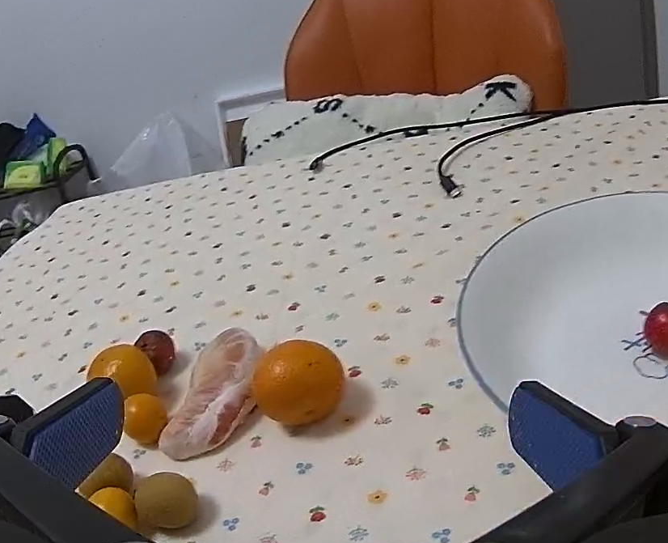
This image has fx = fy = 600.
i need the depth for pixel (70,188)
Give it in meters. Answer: 1.83
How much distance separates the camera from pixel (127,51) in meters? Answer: 1.74
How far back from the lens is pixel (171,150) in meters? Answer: 1.65
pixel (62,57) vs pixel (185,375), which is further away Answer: pixel (62,57)
